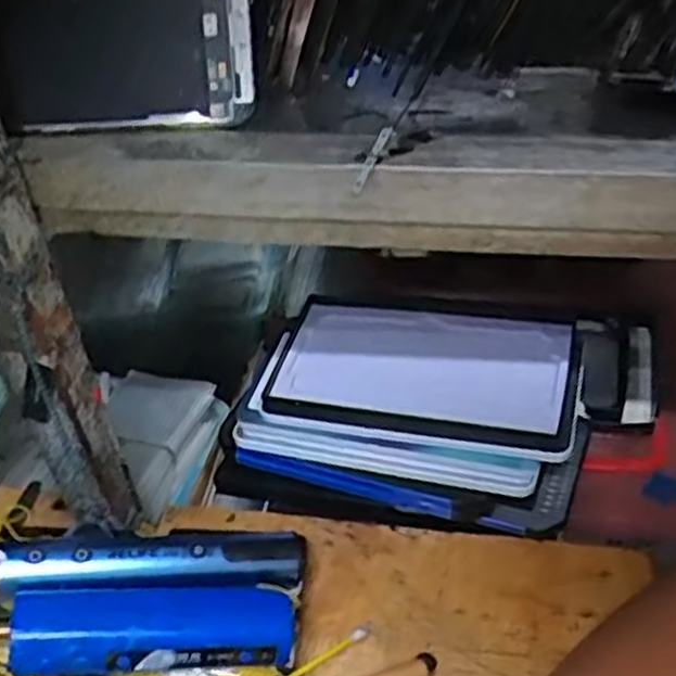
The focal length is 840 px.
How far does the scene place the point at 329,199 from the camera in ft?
1.103

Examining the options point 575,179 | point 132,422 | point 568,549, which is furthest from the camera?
point 132,422

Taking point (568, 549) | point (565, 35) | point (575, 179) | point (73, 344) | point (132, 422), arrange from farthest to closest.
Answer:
1. point (132, 422)
2. point (568, 549)
3. point (73, 344)
4. point (565, 35)
5. point (575, 179)

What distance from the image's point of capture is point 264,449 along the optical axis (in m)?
0.488

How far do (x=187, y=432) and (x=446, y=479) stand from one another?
241 mm

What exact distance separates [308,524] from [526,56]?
0.869ft

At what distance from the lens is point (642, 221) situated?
1.046ft

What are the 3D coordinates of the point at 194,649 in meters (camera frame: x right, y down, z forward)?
(-0.067, 0.146, 0.381)

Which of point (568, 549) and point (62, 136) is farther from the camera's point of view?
point (568, 549)

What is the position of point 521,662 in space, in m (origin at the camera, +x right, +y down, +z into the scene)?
(0.090, 0.159, 0.400)

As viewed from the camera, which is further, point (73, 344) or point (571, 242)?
point (73, 344)

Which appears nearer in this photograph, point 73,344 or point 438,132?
point 438,132

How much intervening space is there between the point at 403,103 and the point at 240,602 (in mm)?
241

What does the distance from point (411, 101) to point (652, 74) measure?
0.096 meters

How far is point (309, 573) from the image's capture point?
17.52 inches

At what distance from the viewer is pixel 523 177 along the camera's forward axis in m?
0.314

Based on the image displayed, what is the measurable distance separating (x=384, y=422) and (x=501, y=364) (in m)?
0.079

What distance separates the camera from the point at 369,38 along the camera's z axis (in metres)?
0.365

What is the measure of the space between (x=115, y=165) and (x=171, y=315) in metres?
0.428

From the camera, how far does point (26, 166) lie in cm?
35.1

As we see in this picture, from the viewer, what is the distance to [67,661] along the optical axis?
364mm

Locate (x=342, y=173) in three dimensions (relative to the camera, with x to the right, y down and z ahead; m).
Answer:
(0.002, -0.062, 0.326)

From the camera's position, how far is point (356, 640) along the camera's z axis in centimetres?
41.2
